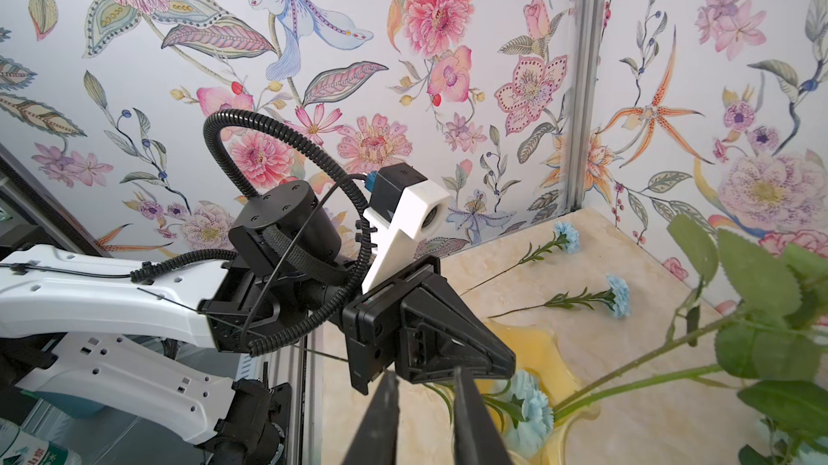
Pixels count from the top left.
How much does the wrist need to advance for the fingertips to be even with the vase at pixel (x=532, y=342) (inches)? 7.3 inches
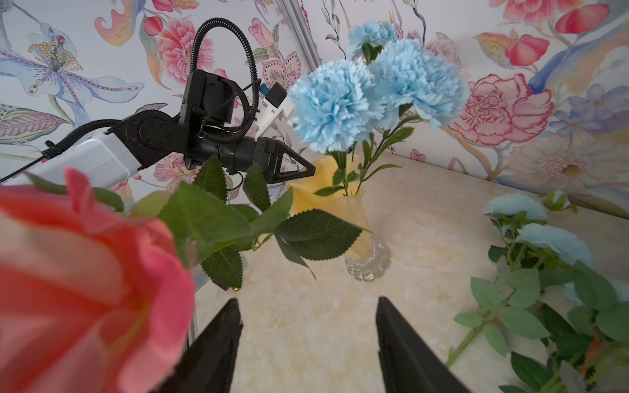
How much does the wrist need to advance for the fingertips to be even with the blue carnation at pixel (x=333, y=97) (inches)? 5.2 inches
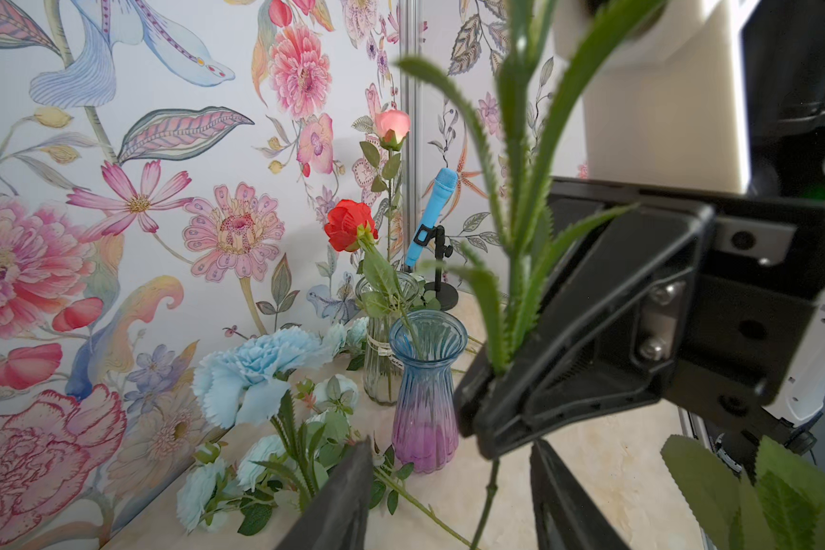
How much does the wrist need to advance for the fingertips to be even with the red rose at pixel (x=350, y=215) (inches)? 14.9 inches
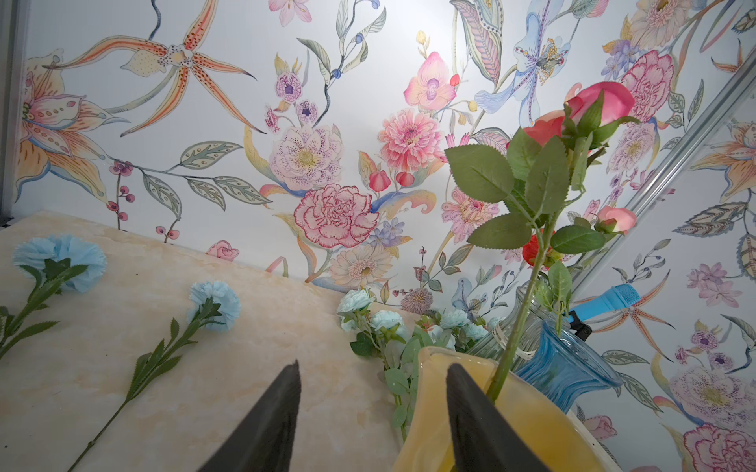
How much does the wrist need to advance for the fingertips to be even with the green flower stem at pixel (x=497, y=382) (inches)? 2.2 inches
